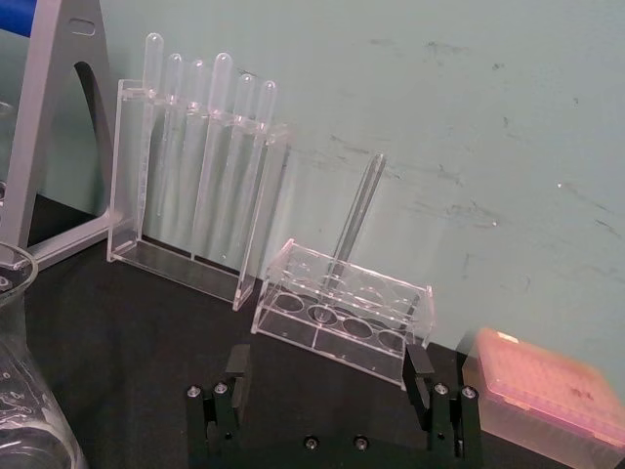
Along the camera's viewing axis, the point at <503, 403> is 31 cm out.
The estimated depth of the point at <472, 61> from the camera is 33 cm.
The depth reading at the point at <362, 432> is 30 cm.
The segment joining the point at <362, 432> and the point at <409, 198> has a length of 22 cm.
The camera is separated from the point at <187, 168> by 42 cm.
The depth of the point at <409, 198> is 38 cm.
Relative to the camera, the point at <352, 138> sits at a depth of 37 cm.
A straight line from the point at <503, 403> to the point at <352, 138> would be 27 cm long.
